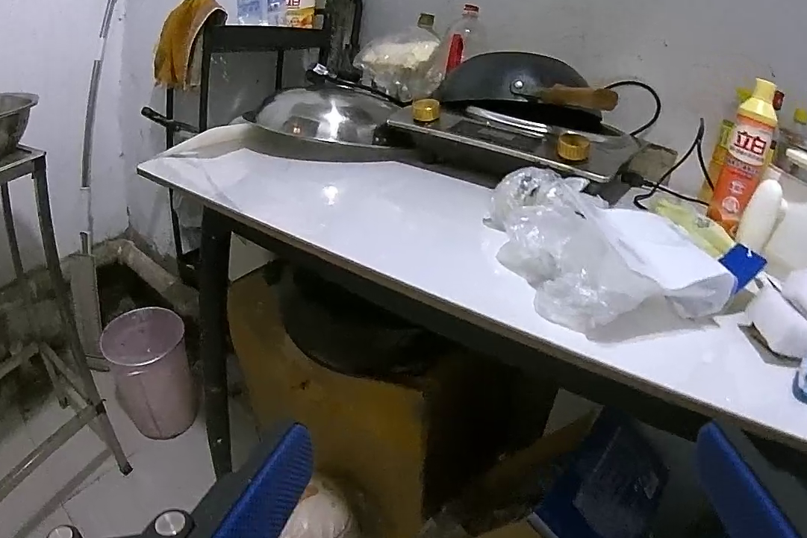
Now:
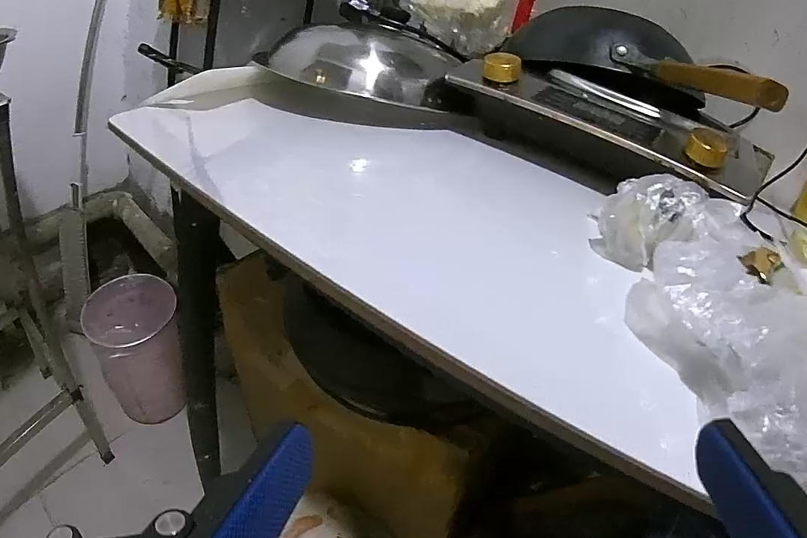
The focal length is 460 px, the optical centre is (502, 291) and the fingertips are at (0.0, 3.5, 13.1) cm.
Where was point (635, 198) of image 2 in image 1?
[506, 185]
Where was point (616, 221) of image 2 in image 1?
[496, 203]
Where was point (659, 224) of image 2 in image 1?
[522, 199]
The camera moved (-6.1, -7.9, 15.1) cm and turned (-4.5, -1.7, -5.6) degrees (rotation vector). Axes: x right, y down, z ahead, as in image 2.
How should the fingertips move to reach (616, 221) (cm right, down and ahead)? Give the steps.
In image 1: (496, 203)
Lens distortion: small
Without the rotation = (496, 203) rotated by (4.5, 1.7, 5.6) degrees = (520, 165)
Disparity in x = 520 - 616 = -96 px
Pixels from centre = 520 - 502 = 18 px
Depth = (focal length × move right - pixels from centre × move ahead) / disparity = (460 × (-6.1) - 18 × 15.1) / (-96) = (-2806 - 271.8) / (-96) = -3077.8 / (-96) = 32.1 cm
Right of the camera ≈ 8.2 cm
Down from the camera ≈ -5.0 cm
From the fingertips = (right, down, depth) - fingertips = (8.2, -5.0, 32.1) - (0.0, 3.5, 13.1) = (8.2, -8.5, 19.0) cm
Between the fingers? no
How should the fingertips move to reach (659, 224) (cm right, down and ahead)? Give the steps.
In image 1: (522, 199)
Lens distortion: small
Without the rotation = (522, 199) rotated by (4.5, 1.7, 5.6) degrees = (547, 164)
Disparity in x = 547 - 659 = -112 px
Pixels from centre = 547 - 502 = 45 px
Depth = (focal length × move right - pixels from centre × move ahead) / disparity = (460 × (-6.1) - 45 × 15.1) / (-112) = (-2806 - 679.5) / (-112) = -3485.5 / (-112) = 31.1 cm
Right of the camera ≈ 11.2 cm
Down from the camera ≈ -4.7 cm
From the fingertips = (right, down, depth) - fingertips = (11.2, -4.7, 31.1) - (0.0, 3.5, 13.1) = (11.2, -8.2, 18.0) cm
Between the fingers? no
